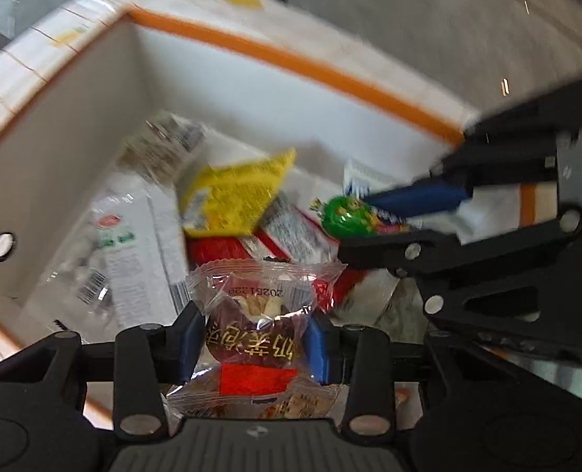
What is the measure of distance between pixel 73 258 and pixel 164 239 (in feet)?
0.265

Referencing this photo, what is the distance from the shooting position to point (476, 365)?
8.4cm

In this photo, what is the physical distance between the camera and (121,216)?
0.242 m

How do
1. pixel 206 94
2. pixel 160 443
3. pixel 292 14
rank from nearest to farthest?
pixel 160 443, pixel 206 94, pixel 292 14

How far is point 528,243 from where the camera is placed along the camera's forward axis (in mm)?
103

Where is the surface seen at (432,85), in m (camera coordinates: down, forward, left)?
(-0.154, 0.367, -0.150)

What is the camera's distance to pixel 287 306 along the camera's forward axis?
137 mm

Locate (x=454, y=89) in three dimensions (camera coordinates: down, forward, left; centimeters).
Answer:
(-42.3, 101.9, -48.9)

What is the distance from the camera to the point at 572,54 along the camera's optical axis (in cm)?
127.4

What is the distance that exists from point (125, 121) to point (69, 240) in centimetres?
10.7

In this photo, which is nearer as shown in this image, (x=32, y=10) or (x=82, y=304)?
(x=82, y=304)

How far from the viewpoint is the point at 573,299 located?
83mm

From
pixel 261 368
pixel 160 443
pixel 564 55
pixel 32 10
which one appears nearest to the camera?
pixel 160 443

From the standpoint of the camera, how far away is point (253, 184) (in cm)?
23.4

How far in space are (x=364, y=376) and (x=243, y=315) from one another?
0.064m

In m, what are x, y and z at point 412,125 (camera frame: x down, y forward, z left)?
(-0.070, 0.237, -0.080)

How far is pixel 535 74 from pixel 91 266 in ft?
4.904

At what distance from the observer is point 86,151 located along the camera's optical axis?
25.4 cm

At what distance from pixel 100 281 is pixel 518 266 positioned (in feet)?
0.807

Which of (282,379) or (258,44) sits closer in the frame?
(282,379)

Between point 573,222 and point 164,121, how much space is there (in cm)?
26.4

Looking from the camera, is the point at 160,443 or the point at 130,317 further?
the point at 130,317

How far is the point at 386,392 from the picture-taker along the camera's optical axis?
0.073 meters
